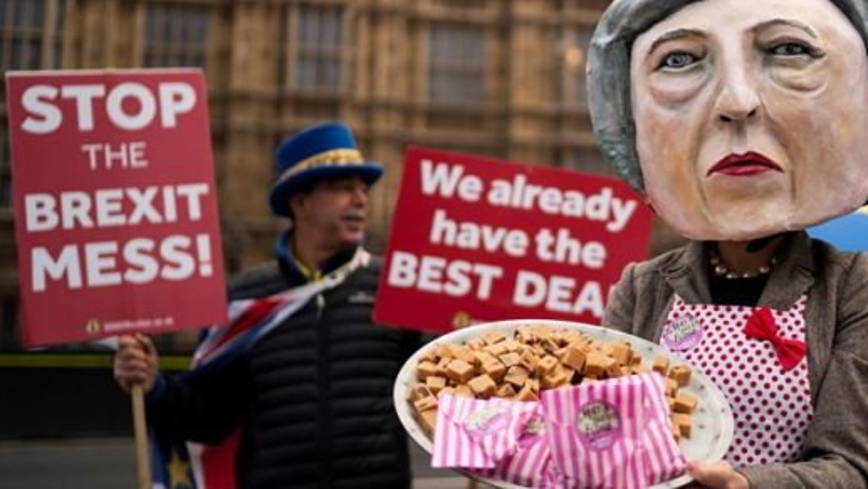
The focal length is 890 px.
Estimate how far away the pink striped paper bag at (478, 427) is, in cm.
118.8
